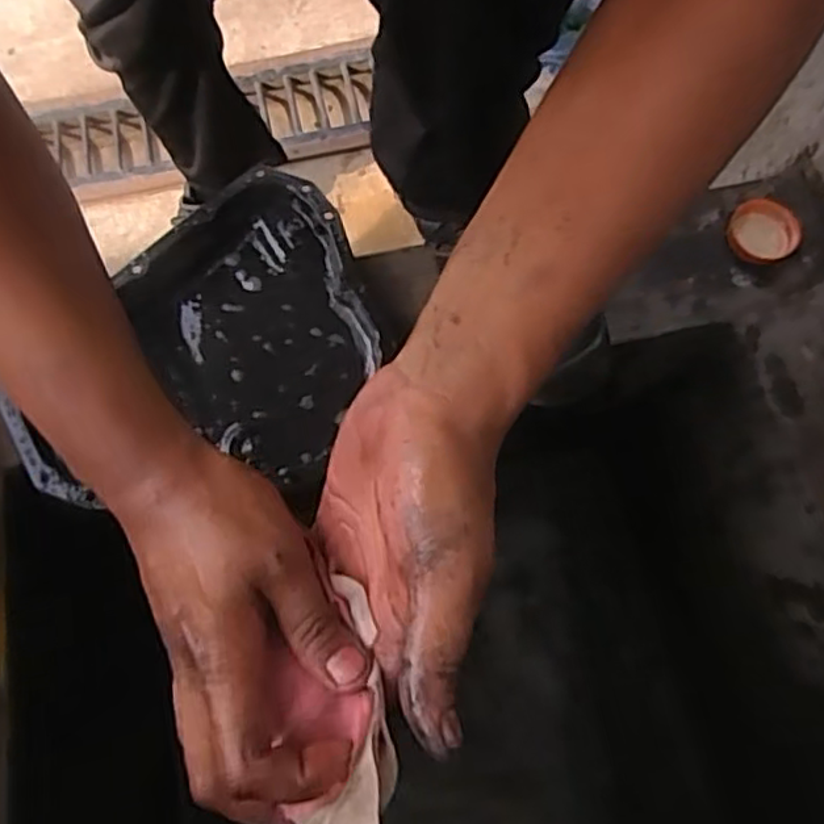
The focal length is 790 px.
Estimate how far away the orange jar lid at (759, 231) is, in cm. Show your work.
Edges: (725, 231), (802, 231)
Physical size ≈ 6.5 cm
Size in the image = 802 − 725 = 77 px
Distance from the camera = focal length × physical size / size in the image = 790 × 6.5 / 77 = 66.7 cm
